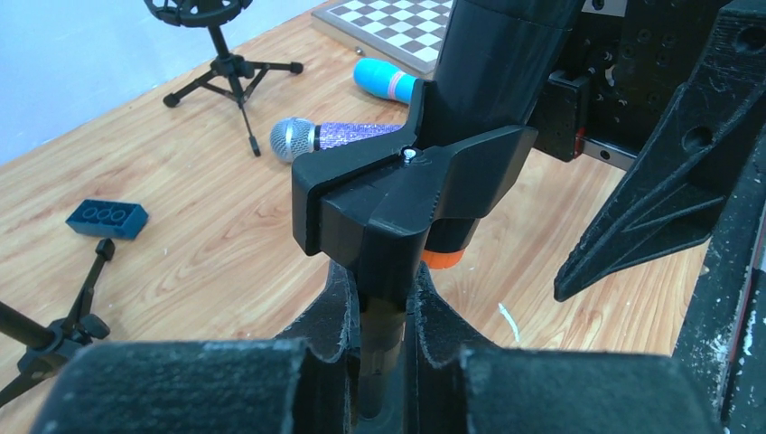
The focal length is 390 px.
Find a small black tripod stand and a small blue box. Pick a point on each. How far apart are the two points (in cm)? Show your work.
Small black tripod stand: pixel (54, 341), depth ≈ 27.3 cm
Small blue box: pixel (102, 219), depth ≈ 38.2 cm
Offset across the image ≈ 9.9 cm
Depth offset = 38.2 - 27.3 = 10.9 cm
Straight-line distance = √(offset across the image² + depth offset²) = √(9.9² + 10.9²) = 14.7 cm
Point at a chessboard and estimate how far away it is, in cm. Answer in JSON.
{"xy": [392, 29], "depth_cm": 61.0}
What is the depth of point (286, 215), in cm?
40.1
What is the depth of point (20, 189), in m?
0.45
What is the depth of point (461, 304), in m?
0.33
